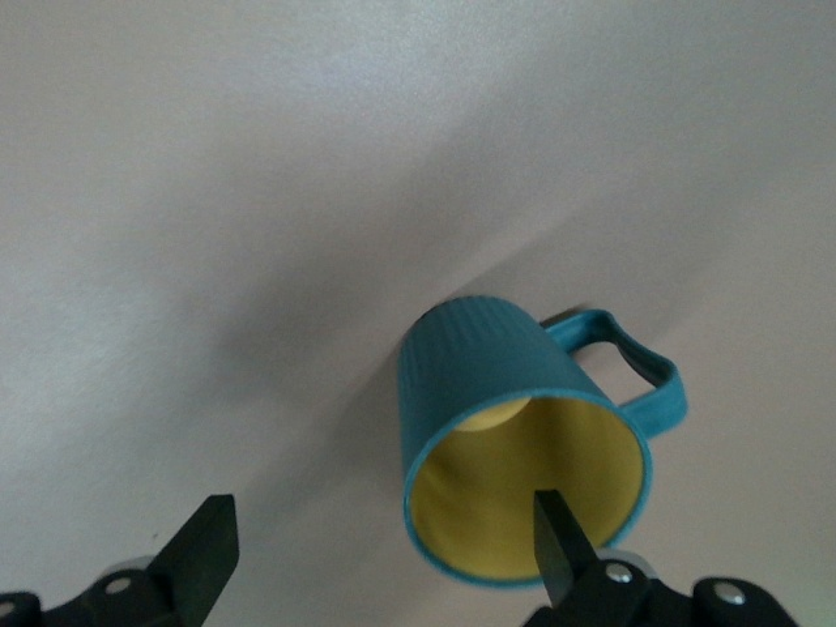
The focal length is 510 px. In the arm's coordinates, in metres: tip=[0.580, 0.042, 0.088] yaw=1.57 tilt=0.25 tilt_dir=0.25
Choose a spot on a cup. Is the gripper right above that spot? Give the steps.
Cup: at (490, 372)
Going straight down, the gripper lands at: (385, 369)
Offset right in the image ~ 0.036 m
Offset up in the image ~ 0.033 m
Image right, in the arm's axes = (cos(yaw), sin(yaw)) = (cos(1.57), sin(1.57)) = (0.001, 1.000)
Image up, in the arm's axes = (-sin(yaw), cos(yaw)) = (-1.000, 0.001)
Move = offset right * image right + offset up * image up = 0.036 * (0.001, 1.000) + 0.033 * (-1.000, 0.001) = (-0.033, 0.036) m
Target = tip + move = (0.580, 0.042) + (-0.033, 0.036) = (0.547, 0.078) m
Length of the move = sqrt((-0.033)**2 + 0.036**2) = 0.049 m
Lined up (within 0.02 m)? 0.049 >= 0.02, so no
